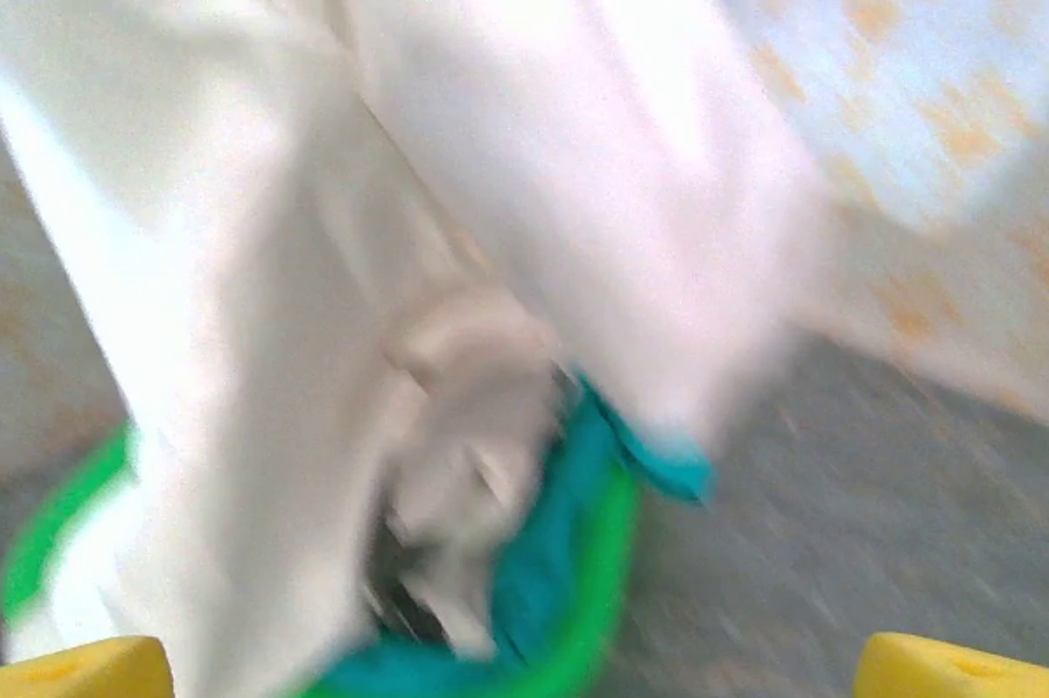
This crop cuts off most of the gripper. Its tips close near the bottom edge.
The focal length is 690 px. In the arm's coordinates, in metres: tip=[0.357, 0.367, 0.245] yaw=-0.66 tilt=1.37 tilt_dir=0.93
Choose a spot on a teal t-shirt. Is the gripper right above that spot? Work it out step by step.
Teal t-shirt: pixel (559, 553)
Going straight down, the gripper lands: below the picture
Error right in the picture ≈ 0.006 m
Error up in the picture ≈ 0.125 m
Picture right, in the arm's axes = (cos(yaw), sin(yaw)) = (cos(-0.66), sin(-0.66)) = (0.790, -0.613)
Picture up, in the arm's axes = (-sin(yaw), cos(yaw)) = (0.613, 0.790)
Move = error right × picture right + error up × picture up = 0.006 × (0.790, -0.613) + 0.125 × (0.613, 0.790) = (0.081, 0.095) m
New position = tip + move = (0.357, 0.367) + (0.081, 0.095) = (0.438, 0.462) m
Length of the move = √(0.081² + 0.095²) = 0.125 m
Lined up (within 0.02 m)? 0.125 ≥ 0.02, so no
